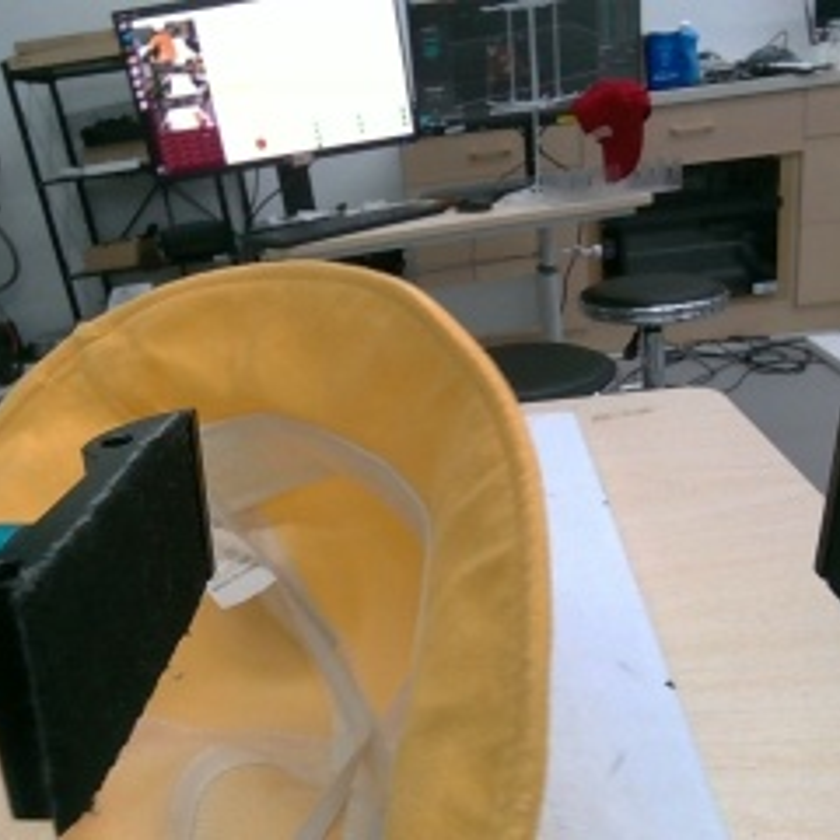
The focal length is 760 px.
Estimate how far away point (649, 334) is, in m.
1.721
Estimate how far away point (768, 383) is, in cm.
233.8
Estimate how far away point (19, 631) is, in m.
0.062
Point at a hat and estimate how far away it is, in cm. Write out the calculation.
Location: (610, 110)
Endpoints: (598, 81), (639, 158)
Apparent span = √((639 - 598)² + (158 - 81)²) = 87 px
Physical span ≈ 18.4 cm
Distance = focal length · physical span / apparent span = 760 · 18.4 / 87 = 160.7 cm
